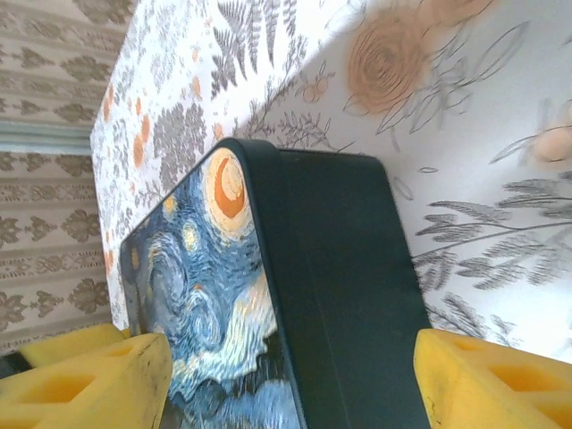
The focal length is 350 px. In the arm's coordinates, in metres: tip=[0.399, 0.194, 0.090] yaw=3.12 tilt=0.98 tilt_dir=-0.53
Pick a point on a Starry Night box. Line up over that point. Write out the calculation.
Starry Night box: pixel (271, 267)
Where the gripper would land: (317, 339)
Gap right in the image ≈ -0.011 m
Gap up in the image ≈ 0.020 m
Image right, in the arm's axes = (cos(yaw), sin(yaw)) = (cos(3.12), sin(3.12)) = (-1.000, 0.022)
Image up, in the arm's axes = (-sin(yaw), cos(yaw)) = (-0.022, -1.000)
Move = gap right × image right + gap up × image up = -0.011 × (-1.000, 0.022) + 0.020 × (-0.022, -1.000) = (0.011, -0.020) m
New position = tip + move = (0.399, 0.194) + (0.011, -0.020) = (0.410, 0.174) m
Length of the move = √(0.011² + (-0.020)²) = 0.023 m
Already lined up (within 0.02 m)? 0.023 ≥ 0.02, so no
